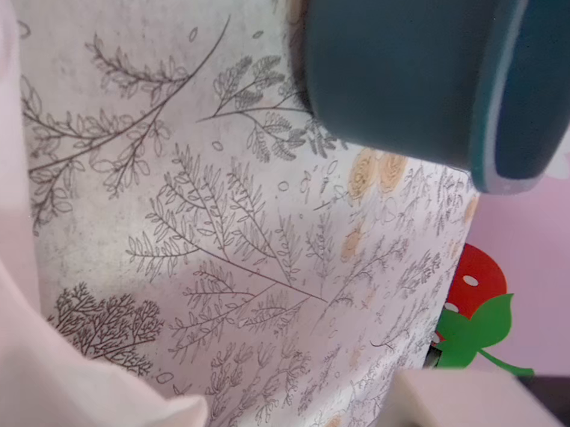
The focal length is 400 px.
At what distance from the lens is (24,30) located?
0.262 feet

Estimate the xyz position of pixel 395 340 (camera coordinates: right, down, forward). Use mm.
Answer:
(93, 108, 400)

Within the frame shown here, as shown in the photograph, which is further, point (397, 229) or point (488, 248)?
point (488, 248)

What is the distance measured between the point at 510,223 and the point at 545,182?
0.151ft

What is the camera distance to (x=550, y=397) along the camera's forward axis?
82 millimetres

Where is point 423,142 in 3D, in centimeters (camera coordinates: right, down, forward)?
(4.0, -2.0, 15.0)

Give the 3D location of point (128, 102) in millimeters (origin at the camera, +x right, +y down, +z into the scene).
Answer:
(-42, -28, 107)

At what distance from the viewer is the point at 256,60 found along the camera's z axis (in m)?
0.15

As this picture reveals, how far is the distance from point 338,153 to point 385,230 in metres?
0.10

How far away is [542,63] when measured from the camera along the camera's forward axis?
0.25 metres

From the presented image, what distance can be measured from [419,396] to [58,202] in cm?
9.1

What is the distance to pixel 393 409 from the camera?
9.7 centimetres

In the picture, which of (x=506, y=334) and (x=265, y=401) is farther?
(x=506, y=334)

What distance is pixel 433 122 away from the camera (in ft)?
0.46

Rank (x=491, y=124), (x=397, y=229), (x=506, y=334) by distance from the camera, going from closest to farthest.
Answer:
(x=491, y=124), (x=397, y=229), (x=506, y=334)

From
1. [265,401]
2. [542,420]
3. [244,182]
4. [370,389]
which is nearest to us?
[542,420]

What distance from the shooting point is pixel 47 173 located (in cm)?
9.0

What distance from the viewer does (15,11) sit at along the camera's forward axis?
3.06 inches

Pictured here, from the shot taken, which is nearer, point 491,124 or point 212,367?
point 491,124

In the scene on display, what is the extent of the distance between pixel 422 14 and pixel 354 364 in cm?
25.1

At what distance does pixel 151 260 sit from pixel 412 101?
9.1 centimetres

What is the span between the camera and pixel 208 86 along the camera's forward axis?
13.1cm

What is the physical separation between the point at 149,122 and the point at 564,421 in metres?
0.10
